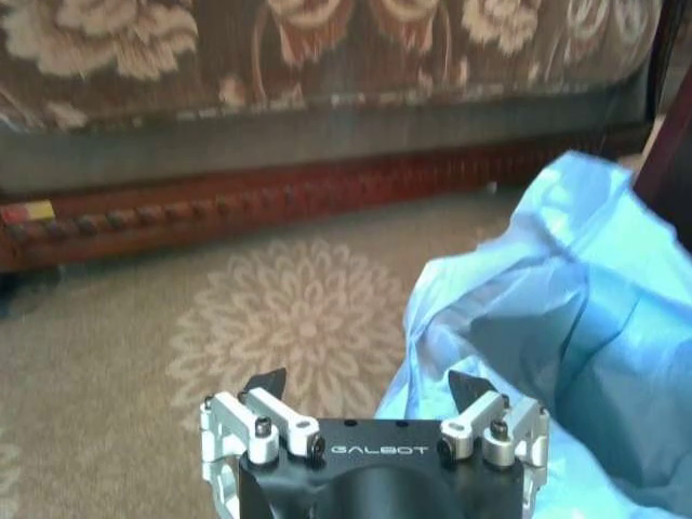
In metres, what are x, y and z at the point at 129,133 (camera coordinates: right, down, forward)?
(-0.329, -0.143, 0.517)

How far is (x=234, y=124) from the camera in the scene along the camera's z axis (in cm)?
57.5

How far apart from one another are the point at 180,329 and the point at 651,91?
136.6cm

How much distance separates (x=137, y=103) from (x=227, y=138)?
0.156 meters

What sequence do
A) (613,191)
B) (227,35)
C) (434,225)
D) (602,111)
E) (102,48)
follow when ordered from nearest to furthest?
(613,191) < (102,48) < (227,35) < (434,225) < (602,111)

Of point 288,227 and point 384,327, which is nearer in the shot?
point 384,327

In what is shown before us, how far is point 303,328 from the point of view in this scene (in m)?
0.624

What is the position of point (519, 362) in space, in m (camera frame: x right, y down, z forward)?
(0.156, 0.070, 0.326)

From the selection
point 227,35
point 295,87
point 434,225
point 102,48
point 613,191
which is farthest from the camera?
point 434,225

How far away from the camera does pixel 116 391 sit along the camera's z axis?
50.4cm

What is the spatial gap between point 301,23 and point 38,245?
458 mm

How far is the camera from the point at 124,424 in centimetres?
47.5

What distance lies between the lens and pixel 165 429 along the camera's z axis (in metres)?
0.476

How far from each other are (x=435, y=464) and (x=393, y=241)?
0.724 meters

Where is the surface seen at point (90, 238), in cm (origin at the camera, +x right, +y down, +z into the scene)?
(-40.8, -2.9, 54.6)

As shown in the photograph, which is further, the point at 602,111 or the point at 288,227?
the point at 602,111

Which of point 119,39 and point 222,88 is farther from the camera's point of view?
point 222,88

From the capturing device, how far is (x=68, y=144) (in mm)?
491

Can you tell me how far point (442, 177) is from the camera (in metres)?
0.813

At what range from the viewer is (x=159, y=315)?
609mm

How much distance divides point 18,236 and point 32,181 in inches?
2.58

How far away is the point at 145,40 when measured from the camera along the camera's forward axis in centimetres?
41.5

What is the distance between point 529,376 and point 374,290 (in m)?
0.398
